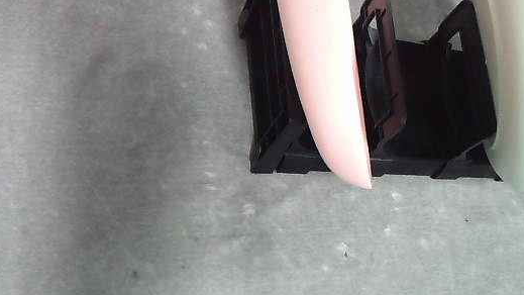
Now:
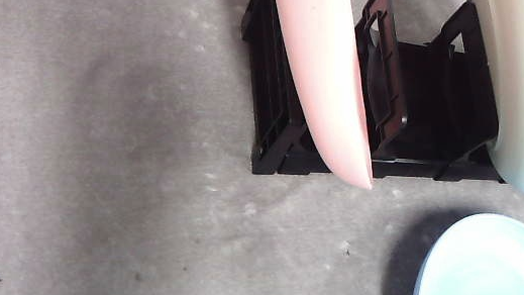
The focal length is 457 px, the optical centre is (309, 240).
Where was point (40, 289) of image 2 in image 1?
[36, 284]
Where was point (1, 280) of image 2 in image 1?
out of view
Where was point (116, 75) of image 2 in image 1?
[118, 71]
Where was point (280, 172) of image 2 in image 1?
[279, 171]
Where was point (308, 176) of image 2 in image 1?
[307, 176]
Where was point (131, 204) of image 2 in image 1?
[130, 201]
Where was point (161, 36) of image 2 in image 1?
[163, 33]
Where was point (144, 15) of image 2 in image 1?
[147, 12]
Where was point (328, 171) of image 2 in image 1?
[328, 170]
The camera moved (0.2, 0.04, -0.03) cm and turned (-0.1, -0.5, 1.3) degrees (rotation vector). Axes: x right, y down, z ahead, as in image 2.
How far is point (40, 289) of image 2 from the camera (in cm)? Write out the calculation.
In image 1: (36, 284)
Lens distortion: small
Corrected for the turn = (36, 284) rotated by (0.1, 0.5, -1.3) degrees = (42, 289)
Parallax in x = 42 - 40 = 2 px, too small to triangulate
Depth by eye ≈ 26.3 cm
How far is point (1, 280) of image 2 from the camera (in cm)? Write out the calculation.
In image 1: out of view, so can't triangulate
Depth by eye ≈ 25.7 cm
